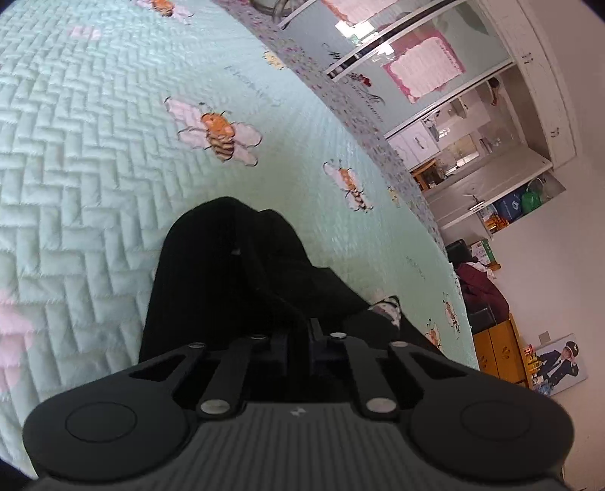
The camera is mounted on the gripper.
Distance of point 379,132 from the lens? Use a full sentence.
The distance from the camera to point 379,132 is 1488 mm.
Which is nearer to the camera, would you say: point 137,88 or the mint quilted bedspread at 95,151? Use a full sentence.
Comparing point 137,88 and the mint quilted bedspread at 95,151, the smaller distance from the camera belongs to the mint quilted bedspread at 95,151.
is the camera less than 3000 mm away from point 486,330
Reply YES or NO.
YES
What depth does the camera see point 399,99 at? Use a full sentence.
The camera is separated from point 399,99 by 2034 mm.
